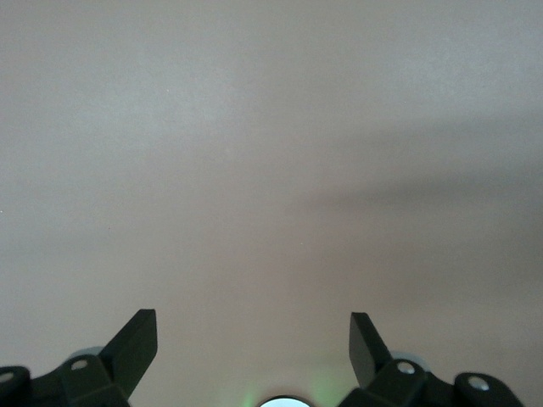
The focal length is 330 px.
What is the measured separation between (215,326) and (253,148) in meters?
0.354

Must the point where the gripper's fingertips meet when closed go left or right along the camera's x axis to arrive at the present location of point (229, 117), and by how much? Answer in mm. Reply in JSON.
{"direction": "left", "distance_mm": 63}

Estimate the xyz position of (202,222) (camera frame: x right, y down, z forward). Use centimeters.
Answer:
(-12.8, 2.8, 58.8)

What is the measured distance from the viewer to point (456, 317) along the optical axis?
63.1 cm

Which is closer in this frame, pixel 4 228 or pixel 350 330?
pixel 350 330

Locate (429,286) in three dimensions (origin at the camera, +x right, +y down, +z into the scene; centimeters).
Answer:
(29.2, 14.9, 61.5)

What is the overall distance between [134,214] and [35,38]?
314 millimetres

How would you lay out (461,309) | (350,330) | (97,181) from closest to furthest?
(350,330)
(97,181)
(461,309)

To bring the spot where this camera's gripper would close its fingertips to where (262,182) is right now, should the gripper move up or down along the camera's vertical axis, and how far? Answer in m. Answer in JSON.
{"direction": "up", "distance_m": 0.104}

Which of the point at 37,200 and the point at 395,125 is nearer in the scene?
the point at 395,125

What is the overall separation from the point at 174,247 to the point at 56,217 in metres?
0.219

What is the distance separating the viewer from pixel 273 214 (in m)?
0.583

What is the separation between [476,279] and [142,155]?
646mm

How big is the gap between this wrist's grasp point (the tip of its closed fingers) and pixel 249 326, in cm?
51.0

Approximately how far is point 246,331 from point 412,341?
32.9 cm

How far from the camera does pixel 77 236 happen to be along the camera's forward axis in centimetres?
59.9

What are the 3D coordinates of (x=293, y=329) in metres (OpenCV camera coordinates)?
(0.039, 0.240, 0.643)

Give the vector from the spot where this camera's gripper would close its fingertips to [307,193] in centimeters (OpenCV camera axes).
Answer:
(6.8, -8.6, 40.8)

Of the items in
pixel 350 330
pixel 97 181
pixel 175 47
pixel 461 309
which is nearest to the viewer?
pixel 350 330

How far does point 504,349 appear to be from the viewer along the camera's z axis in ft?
2.127

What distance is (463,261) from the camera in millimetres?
601

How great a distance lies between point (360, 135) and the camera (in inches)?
21.48

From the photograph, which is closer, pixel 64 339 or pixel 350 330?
pixel 350 330

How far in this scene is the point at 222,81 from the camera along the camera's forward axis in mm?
527

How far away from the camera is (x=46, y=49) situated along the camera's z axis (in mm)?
518

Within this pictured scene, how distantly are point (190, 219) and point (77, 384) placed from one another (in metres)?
0.502

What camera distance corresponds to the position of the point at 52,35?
20.18 inches
